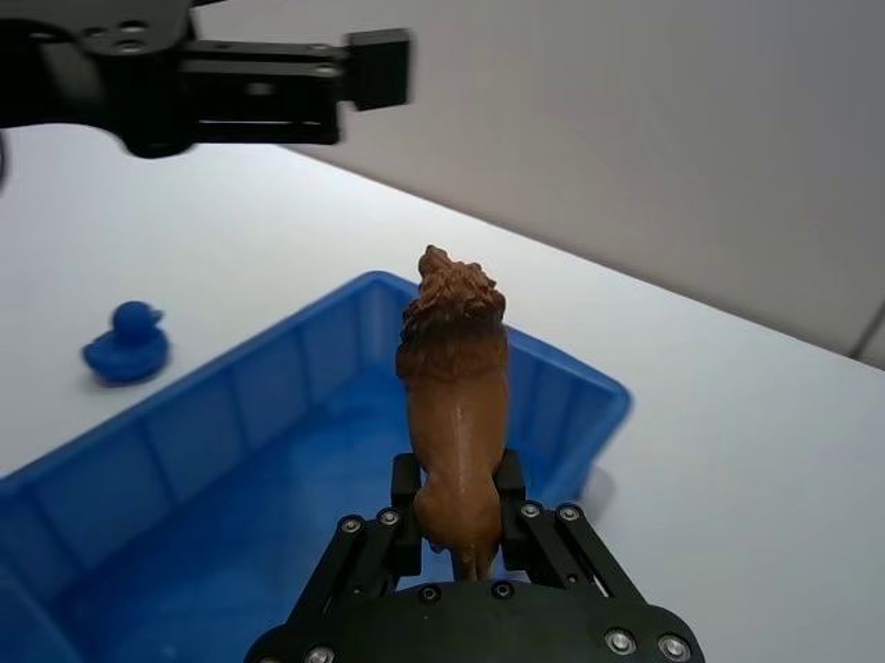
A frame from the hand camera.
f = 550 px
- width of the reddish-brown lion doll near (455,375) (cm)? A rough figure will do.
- About 3 cm, judging by the image.
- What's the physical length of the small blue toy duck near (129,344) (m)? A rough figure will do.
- close to 0.06 m
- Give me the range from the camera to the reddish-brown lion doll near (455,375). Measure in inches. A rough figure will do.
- 6 in.
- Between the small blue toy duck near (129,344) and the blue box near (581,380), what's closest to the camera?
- I'd say the blue box.
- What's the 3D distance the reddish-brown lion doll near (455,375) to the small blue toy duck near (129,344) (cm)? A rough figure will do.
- Close to 29 cm.
